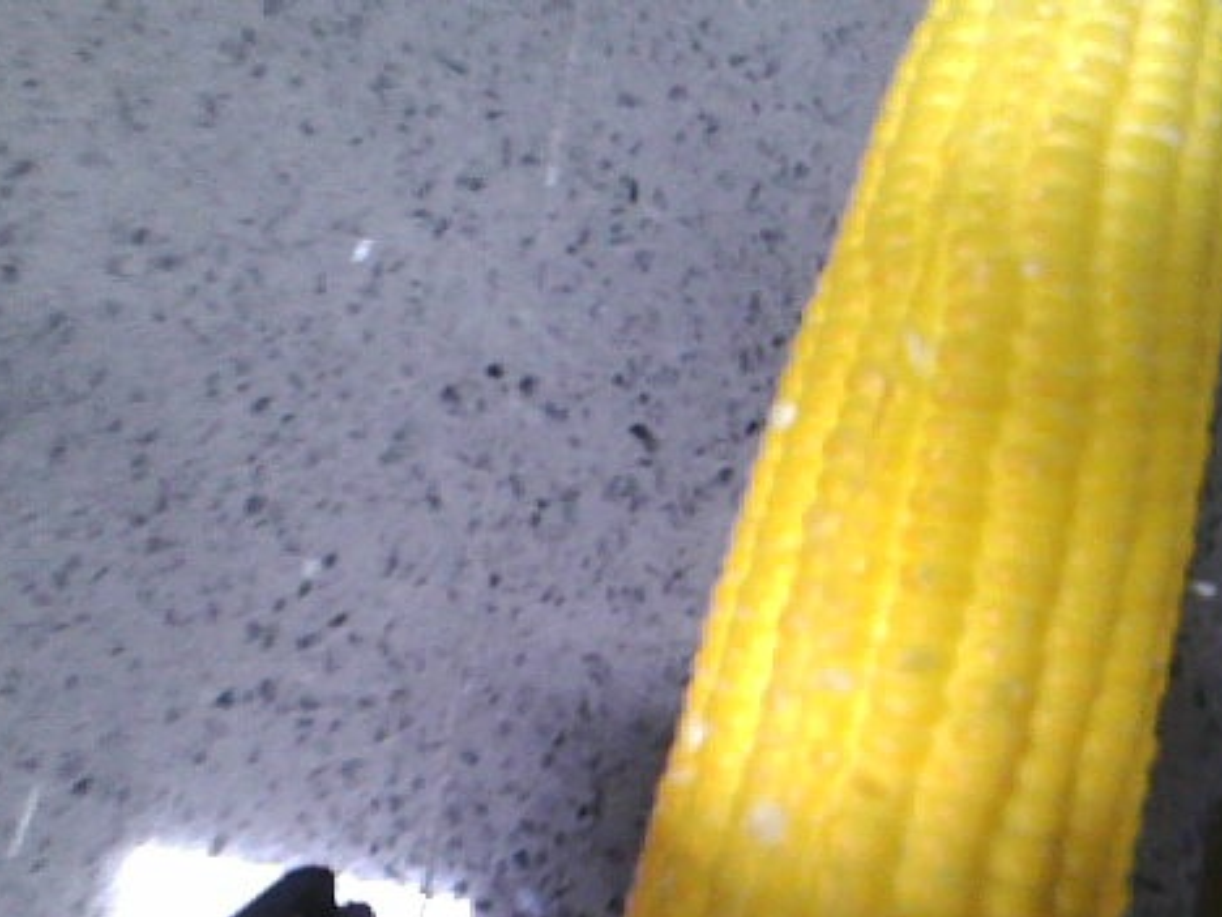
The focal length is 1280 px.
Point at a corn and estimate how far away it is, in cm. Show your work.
Position in the image: (878, 902)
Edges: (719, 585), (1163, 680)
Apparent span = √((1163 - 719)² + (680 - 585)²) = 454 px
True span ≈ 4.8 cm
Distance from the camera = focal length × true span / apparent span = 1280 × 4.8 / 454 = 13.5 cm
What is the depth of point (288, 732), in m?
0.172
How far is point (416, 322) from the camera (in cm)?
17.6
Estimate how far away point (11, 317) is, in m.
0.179
